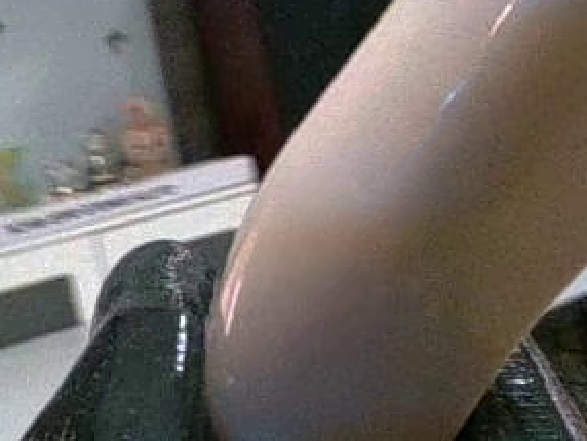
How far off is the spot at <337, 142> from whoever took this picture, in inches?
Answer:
It's 2.4 in away.
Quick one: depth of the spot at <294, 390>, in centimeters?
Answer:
About 6.2 cm.
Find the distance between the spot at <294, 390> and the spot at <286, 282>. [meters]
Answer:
My estimate is 0.008 m.
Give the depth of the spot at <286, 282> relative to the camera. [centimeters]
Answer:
The depth is 6.1 cm.
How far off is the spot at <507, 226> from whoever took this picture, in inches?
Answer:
It's 2.3 in away.
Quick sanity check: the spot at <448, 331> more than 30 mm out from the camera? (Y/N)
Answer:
Y
